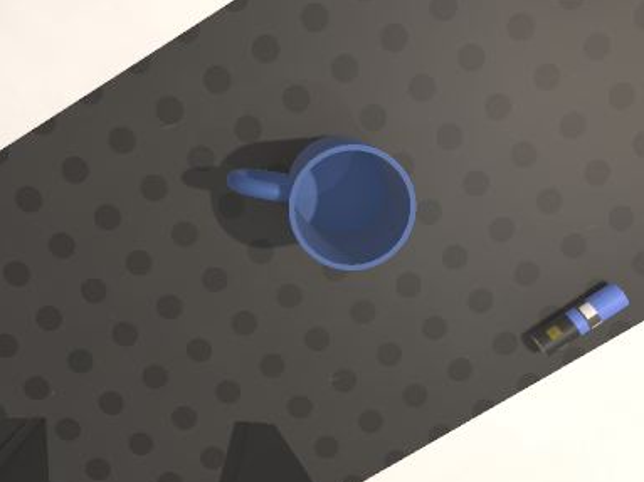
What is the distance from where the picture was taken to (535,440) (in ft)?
1.662

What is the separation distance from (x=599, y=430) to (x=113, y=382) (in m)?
0.351

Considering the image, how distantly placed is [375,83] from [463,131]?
0.218ft

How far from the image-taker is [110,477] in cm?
49.3

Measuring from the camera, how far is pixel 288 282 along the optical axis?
0.471 m

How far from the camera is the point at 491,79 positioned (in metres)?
0.451

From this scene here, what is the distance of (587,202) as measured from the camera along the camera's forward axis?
47.2cm

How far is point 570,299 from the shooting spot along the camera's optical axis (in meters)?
0.485

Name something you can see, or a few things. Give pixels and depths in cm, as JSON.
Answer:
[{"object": "mug", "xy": [340, 200], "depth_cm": 45.8}, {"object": "battery", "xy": [580, 319], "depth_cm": 47.0}]

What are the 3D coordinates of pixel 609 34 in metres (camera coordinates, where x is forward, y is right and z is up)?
(0.450, 0.186, 0.134)

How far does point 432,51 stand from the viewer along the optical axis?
0.445 m

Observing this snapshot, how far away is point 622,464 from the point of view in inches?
20.26

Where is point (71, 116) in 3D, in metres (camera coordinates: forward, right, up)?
(0.441, -0.161, 0.080)

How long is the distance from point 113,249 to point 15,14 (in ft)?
0.523
